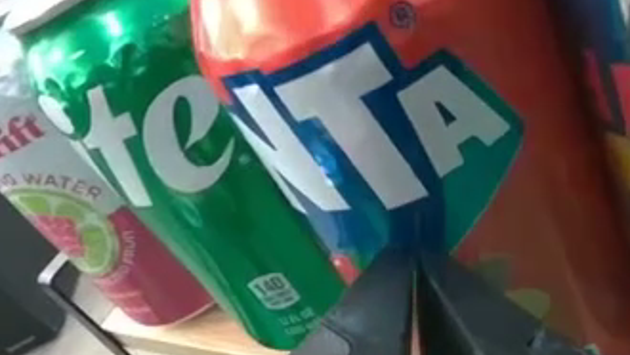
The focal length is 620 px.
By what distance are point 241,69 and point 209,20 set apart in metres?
0.010

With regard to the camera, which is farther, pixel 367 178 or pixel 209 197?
pixel 209 197

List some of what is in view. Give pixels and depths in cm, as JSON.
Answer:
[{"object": "green can", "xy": [153, 142], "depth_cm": 14.2}, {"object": "red can", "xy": [390, 102], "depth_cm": 8.9}]

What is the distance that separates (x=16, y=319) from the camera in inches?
85.91

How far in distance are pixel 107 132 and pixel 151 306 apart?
102 mm

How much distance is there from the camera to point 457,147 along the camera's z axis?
94 millimetres

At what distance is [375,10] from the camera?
3.26 inches

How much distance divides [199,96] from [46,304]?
236.0 centimetres

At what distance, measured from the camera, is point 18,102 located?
177 millimetres

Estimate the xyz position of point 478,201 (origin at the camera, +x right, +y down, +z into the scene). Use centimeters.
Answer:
(2.7, 0.4, 9.9)

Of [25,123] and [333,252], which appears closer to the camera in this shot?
[333,252]

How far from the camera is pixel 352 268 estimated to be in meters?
0.120

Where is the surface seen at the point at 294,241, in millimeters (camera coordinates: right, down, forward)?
(-5, 16, 159)

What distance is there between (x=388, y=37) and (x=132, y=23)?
69 mm

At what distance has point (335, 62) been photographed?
8.7 cm

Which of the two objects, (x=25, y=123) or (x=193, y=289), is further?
(x=193, y=289)

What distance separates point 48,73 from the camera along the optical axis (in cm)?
14.1

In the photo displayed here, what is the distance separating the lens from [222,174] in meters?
0.148
